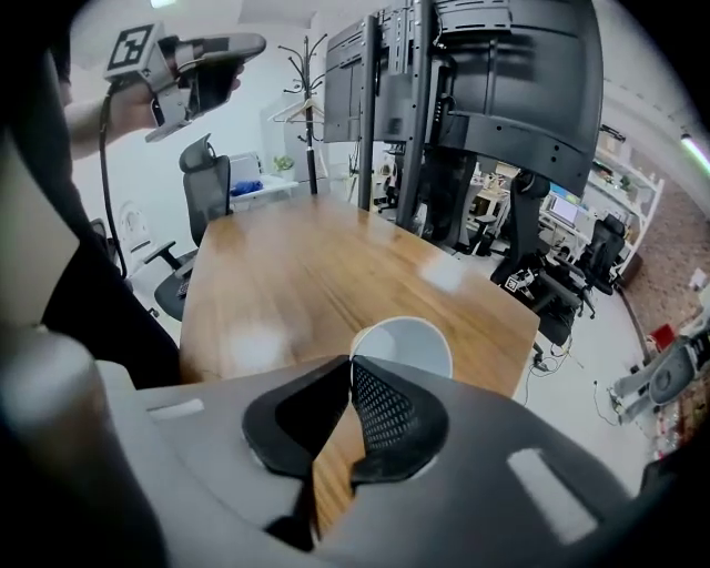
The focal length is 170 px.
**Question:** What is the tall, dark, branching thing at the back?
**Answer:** A coat rack.

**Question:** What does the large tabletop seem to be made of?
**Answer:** It seems to be made of wood.

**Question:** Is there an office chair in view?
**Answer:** Yes, there is.

**Question:** Work out whether pixel [413, 374] or pixel [245, 324] is the more distant one. Return JSON.
**Answer:** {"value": "pixel [245, 324]"}

**Question:** Camera distance of the table at [288, 277]? In centimetres, please. Return JSON.
**Answer:** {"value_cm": 29.8}

**Question:** Compare the depth of pixel [436, 143] and pixel [259, 135]; which is closer to the camera? Return JSON.
**Answer:** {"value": "pixel [436, 143]"}

